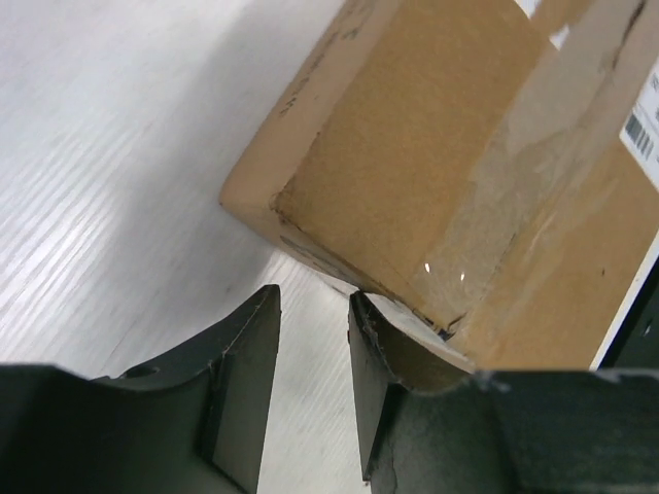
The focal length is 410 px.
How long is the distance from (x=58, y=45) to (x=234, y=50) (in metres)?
0.067

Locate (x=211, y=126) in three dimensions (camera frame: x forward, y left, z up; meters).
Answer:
(0.178, 0.051, 0.055)

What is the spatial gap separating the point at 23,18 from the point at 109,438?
0.171 metres

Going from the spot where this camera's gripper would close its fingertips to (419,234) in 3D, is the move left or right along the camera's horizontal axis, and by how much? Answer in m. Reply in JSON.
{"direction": "right", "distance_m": 0.037}

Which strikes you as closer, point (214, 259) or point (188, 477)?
point (188, 477)

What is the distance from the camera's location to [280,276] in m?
0.201

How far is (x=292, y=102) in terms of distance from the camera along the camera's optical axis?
0.164m

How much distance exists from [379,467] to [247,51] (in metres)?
0.174

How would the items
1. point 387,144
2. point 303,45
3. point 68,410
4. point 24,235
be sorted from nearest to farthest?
point 68,410
point 387,144
point 24,235
point 303,45

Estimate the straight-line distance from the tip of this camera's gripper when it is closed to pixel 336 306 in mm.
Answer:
69

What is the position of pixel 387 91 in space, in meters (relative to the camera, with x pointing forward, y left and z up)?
(0.129, -0.019, 0.051)

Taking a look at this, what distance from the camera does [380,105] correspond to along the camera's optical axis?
0.128 metres

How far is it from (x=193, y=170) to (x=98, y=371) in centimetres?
9.6

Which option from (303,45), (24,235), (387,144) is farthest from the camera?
(303,45)

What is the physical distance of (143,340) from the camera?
0.587ft

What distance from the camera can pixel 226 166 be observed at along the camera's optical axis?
18.3 centimetres

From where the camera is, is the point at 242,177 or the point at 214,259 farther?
the point at 214,259

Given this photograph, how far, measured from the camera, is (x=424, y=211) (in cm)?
14.1

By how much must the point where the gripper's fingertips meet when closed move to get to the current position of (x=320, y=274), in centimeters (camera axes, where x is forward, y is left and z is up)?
(5.0, -0.2, 0.6)

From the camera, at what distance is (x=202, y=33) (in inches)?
6.73

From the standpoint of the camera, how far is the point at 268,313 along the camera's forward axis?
122 millimetres

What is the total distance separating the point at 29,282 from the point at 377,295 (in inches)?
5.36

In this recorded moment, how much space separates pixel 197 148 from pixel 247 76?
0.131ft

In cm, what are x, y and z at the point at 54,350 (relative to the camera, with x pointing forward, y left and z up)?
(16.5, 11.3, -4.1)

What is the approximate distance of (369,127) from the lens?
5.00 inches

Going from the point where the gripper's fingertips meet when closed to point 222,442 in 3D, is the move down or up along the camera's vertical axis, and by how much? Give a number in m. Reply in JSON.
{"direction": "down", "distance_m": 0.018}

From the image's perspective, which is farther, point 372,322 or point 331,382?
point 331,382
